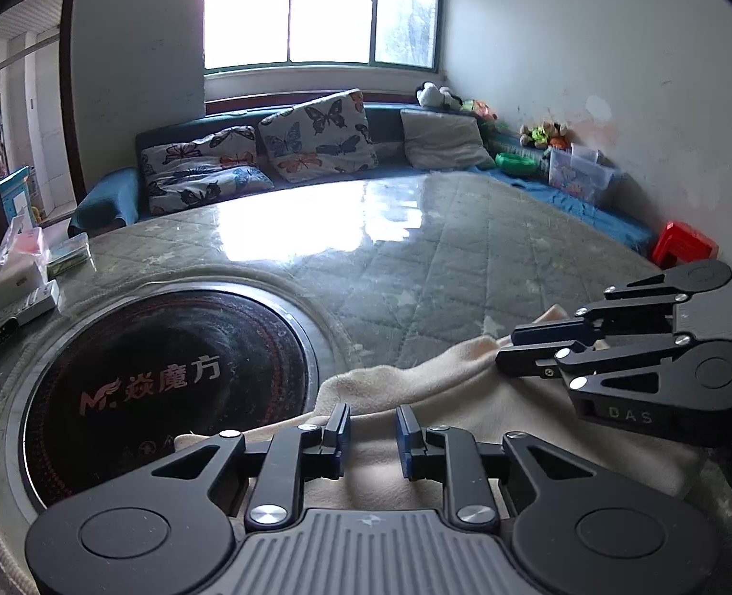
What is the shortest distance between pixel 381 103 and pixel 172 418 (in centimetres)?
247.9

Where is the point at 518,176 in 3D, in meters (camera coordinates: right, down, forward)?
(0.942, -0.769, 1.988)

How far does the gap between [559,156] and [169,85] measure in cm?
226.6

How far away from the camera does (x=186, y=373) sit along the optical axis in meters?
0.218

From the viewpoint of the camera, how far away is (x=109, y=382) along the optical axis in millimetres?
205

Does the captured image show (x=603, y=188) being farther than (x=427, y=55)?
No

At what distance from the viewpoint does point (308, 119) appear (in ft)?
5.787

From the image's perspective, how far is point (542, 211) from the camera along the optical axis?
52.6cm

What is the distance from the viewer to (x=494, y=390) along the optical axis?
19.0 cm

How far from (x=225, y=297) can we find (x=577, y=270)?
1.226ft

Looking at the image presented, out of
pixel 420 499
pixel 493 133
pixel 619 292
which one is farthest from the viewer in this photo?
pixel 493 133

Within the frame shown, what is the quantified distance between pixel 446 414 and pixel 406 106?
2435 mm

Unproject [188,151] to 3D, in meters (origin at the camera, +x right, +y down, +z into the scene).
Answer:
(-0.897, -0.756, 1.535)

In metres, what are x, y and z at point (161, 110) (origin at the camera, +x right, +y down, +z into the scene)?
(-1.132, -1.062, 1.543)

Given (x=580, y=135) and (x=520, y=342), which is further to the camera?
(x=580, y=135)

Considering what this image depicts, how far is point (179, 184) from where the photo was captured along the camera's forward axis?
1.443 metres

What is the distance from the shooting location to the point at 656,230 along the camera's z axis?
153.4 centimetres

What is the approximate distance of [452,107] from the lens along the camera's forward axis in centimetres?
224.9

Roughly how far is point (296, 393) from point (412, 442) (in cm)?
11.4

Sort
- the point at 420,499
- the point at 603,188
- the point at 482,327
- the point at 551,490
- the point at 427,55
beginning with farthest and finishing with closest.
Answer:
the point at 427,55 → the point at 603,188 → the point at 482,327 → the point at 420,499 → the point at 551,490

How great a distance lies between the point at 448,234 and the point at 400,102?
2.505 m

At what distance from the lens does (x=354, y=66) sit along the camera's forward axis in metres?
2.502

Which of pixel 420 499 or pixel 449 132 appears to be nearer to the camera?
pixel 420 499
